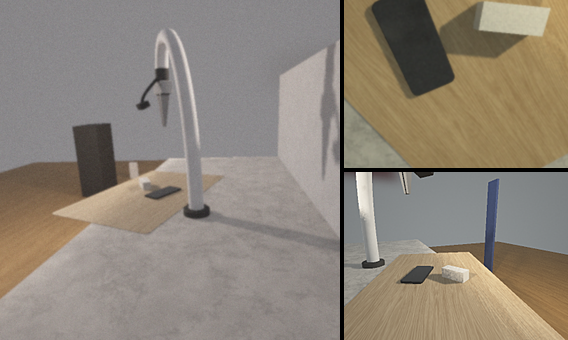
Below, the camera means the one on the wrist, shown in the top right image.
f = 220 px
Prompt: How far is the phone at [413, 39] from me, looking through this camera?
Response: about 0.333 metres

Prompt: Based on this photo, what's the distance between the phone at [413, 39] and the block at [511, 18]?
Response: about 0.139 metres

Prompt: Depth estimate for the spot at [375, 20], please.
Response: about 0.322 metres

